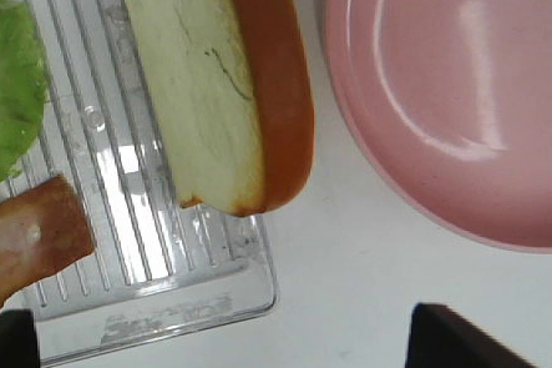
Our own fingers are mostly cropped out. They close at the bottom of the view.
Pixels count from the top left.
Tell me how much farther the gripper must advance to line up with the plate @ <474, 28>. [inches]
8.0 in
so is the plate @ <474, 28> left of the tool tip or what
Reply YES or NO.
NO
